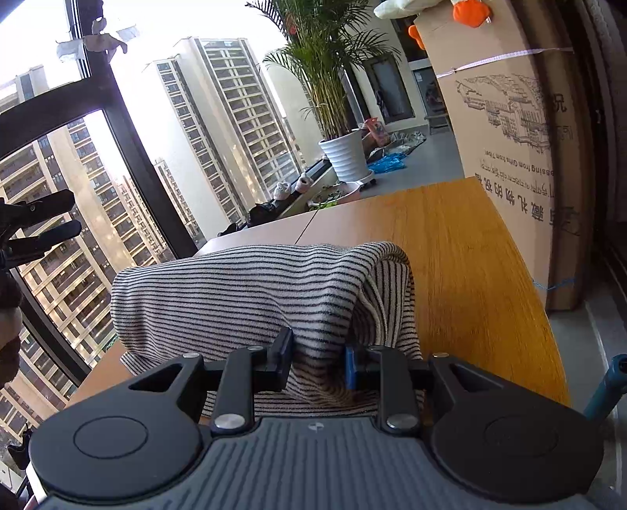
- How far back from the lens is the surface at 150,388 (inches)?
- 2.7 inches
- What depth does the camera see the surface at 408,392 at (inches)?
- 2.7 inches
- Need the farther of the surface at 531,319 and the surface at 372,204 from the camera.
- the surface at 372,204
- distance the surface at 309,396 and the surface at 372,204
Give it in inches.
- 13.8 inches
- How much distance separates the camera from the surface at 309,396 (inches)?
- 4.6 inches
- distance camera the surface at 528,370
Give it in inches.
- 5.2 inches
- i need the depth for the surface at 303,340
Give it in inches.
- 4.6 inches
